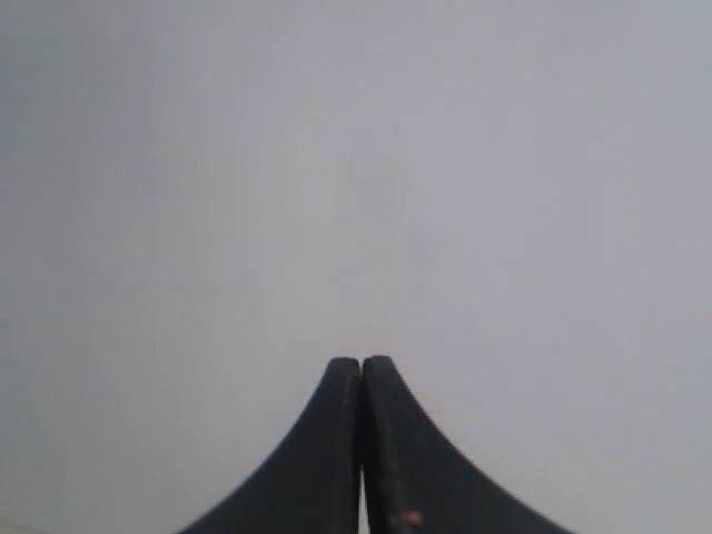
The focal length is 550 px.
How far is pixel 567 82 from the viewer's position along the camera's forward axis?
1.405ft

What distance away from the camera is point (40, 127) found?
0.543 meters

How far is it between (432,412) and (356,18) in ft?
1.217

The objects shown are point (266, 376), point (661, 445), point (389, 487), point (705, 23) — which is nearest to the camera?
point (389, 487)

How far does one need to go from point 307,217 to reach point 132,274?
206 millimetres

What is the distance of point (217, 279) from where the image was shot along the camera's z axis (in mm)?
560

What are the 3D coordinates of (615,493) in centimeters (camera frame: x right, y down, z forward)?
(24.8, 23.5, 52.6)

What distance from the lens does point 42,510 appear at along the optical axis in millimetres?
753

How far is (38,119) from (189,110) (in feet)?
0.519

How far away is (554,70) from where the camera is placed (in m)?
0.427

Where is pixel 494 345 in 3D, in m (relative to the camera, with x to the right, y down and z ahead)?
(0.131, 0.093, 0.514)

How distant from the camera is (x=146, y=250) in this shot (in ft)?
1.864

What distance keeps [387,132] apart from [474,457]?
329 mm

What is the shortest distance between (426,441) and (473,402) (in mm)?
480

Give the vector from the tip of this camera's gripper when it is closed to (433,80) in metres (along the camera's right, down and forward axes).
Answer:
(0.063, -0.170, 0.333)

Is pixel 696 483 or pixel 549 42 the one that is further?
pixel 696 483

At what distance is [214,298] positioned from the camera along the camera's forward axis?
0.568 meters

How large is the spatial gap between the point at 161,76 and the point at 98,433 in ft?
1.461

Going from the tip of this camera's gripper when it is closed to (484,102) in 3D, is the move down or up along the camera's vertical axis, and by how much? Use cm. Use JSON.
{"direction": "up", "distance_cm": 15.1}

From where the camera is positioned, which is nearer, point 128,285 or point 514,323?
point 514,323

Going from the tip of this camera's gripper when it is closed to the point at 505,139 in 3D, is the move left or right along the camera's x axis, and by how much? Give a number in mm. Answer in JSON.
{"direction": "right", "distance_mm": 123}

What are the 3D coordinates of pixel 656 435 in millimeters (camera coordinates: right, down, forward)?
(274, 172, 502)

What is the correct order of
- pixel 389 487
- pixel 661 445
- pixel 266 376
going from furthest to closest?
pixel 266 376
pixel 661 445
pixel 389 487

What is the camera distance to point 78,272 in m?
0.593

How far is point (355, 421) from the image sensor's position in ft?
0.302

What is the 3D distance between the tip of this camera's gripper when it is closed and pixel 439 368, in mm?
430
